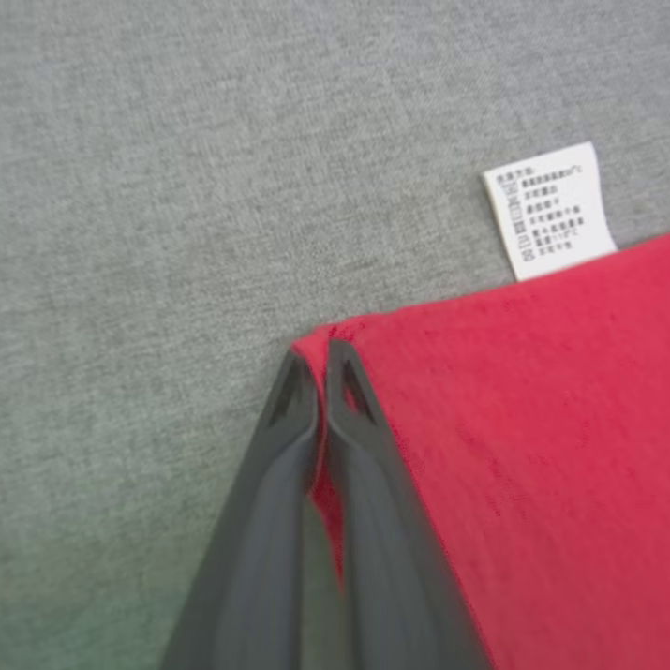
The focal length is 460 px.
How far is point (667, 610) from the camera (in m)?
0.090
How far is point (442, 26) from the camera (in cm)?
11.7
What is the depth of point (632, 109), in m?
0.114
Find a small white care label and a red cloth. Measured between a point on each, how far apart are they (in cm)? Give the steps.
Small white care label: pixel (545, 188), depth: about 10.7 cm
Red cloth: pixel (658, 406), depth: about 9.9 cm
Offset in the image plane: about 5.4 cm
Depth offset = 10.7 - 9.9 = 0.8 cm
Straight-line distance = sqrt(offset in the image plane^2 + depth offset^2) = sqrt(5.4^2 + 0.8^2) = 5.5 cm
